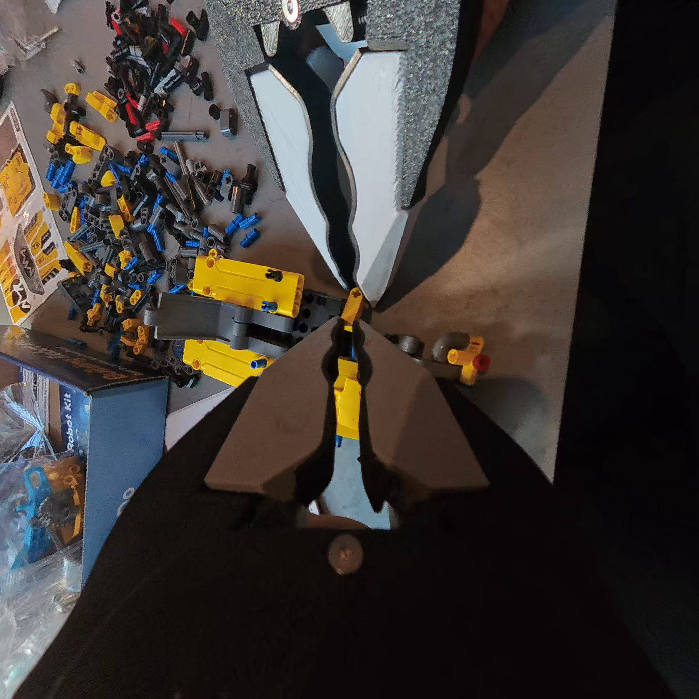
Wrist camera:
Prompt: farther from camera: pixel (630, 297) than pixel (522, 430)? (yes/no)
Response: yes

Prompt: Tell me the distance from the viewpoint to pixel (696, 402). (in cm) Round it. Just the number.
Response: 22

Prompt: Estimate the distance between the camera and pixel (657, 398). (in cm) Round it. Just the number.
Response: 23

